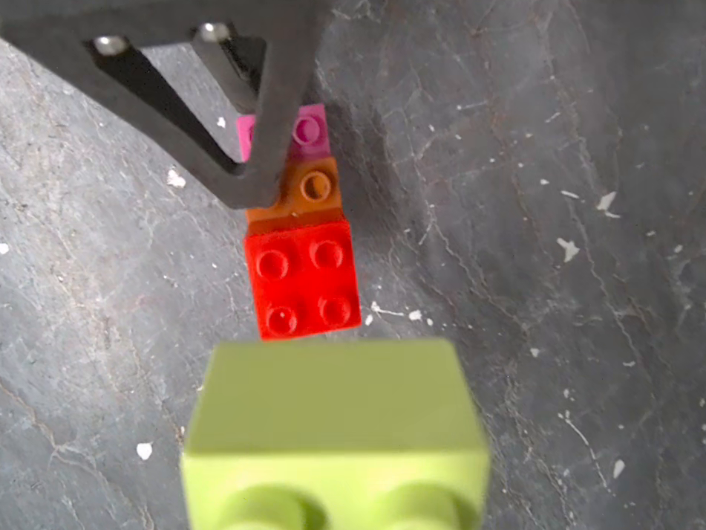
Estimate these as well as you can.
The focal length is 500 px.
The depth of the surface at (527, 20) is 0.193 m.
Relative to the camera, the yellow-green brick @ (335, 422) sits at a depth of 0.063 m.
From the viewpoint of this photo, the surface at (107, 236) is 0.195 m away.
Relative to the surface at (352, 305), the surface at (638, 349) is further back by 0.085 m.
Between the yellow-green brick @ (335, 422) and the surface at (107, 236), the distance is 0.165 m.
